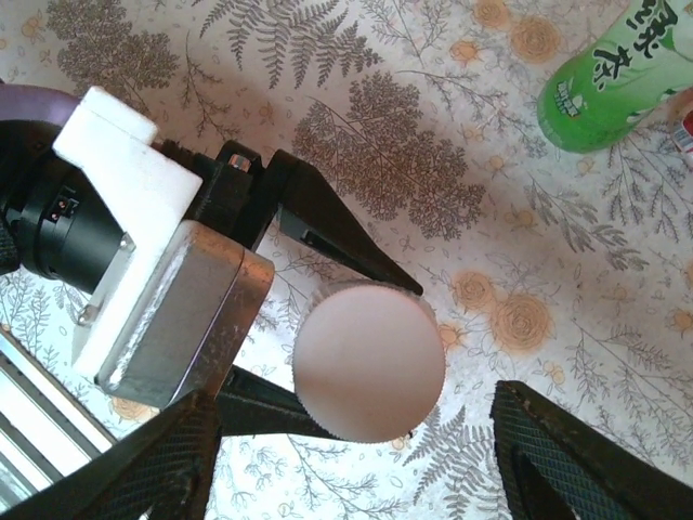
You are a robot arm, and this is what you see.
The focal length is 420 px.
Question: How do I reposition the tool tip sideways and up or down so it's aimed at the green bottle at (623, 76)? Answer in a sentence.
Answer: Along its own axes, the gripper should go toward the green bottle at (623, 76) by 0.148m to the right and 0.060m up.

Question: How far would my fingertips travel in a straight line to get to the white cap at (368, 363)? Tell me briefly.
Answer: Distance from the fingertips to the white cap at (368, 363): 0.011m.

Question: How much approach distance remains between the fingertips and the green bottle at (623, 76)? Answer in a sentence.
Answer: In the gripper's forward direction, the gap from the tips to the green bottle at (623, 76) measures 0.180m.

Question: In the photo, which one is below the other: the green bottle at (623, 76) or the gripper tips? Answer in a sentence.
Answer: The gripper tips appear below the green bottle at (623, 76) in the photo.

